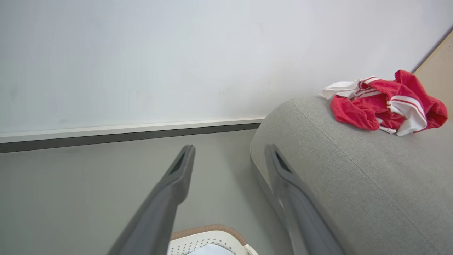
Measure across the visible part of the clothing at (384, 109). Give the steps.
Real span: about 13.2 cm
Edge pixels: (378, 78), (389, 133)
Span in pixels = sqrt((389 - 378)^2 + (133 - 78)^2) = 56 px
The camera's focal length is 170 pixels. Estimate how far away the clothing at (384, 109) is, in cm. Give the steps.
Depth = focal length * real span / span in pixels = 170 * 13.2 / 56 = 40.1 cm
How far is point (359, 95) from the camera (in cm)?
41.0
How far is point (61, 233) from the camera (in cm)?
38.5
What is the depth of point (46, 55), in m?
0.37
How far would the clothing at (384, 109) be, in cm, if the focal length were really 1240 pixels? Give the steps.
Depth = focal length * real span / span in pixels = 1240 * 13.2 / 56 = 292.3 cm
